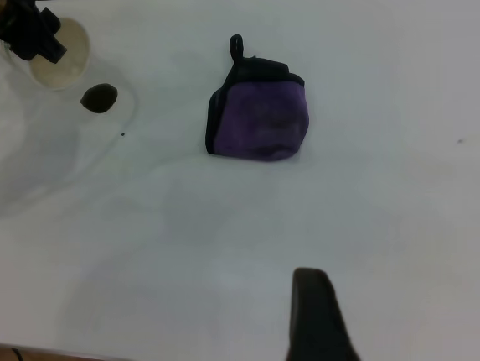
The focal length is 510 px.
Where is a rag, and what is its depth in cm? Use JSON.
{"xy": [262, 118], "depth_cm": 56.0}
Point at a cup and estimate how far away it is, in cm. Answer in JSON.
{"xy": [73, 64], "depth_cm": 61.3}
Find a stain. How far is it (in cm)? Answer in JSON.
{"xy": [100, 97], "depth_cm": 61.9}
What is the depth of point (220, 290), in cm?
48.7
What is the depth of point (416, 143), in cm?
55.0
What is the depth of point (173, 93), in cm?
61.2
